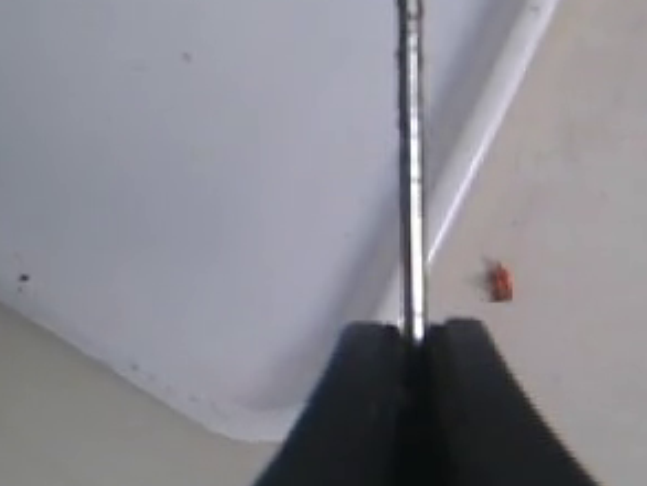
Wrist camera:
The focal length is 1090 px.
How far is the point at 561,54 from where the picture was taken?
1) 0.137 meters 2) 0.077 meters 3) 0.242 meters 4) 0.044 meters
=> 3)
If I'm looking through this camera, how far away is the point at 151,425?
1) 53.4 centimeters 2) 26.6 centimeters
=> 2)
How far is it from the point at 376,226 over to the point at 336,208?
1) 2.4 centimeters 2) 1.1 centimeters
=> 2)
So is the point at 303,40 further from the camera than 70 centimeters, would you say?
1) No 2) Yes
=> 1)
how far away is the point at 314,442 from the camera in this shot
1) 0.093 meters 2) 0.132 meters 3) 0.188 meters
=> 1)
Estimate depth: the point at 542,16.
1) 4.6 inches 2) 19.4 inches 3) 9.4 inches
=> 3)
